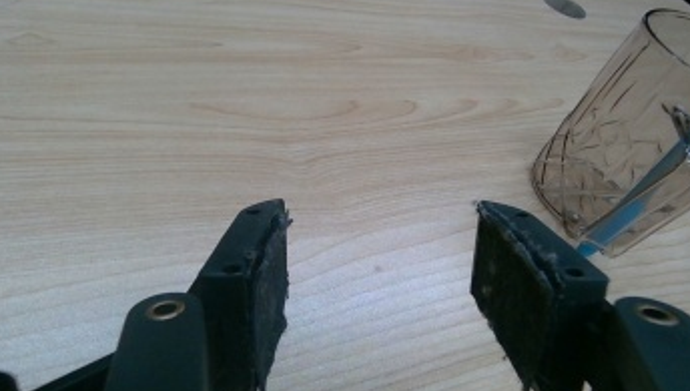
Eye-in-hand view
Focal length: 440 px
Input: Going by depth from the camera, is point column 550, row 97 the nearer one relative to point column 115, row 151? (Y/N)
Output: N
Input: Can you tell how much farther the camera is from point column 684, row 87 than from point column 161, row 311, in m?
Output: 0.116
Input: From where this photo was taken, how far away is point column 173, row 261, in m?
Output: 0.179
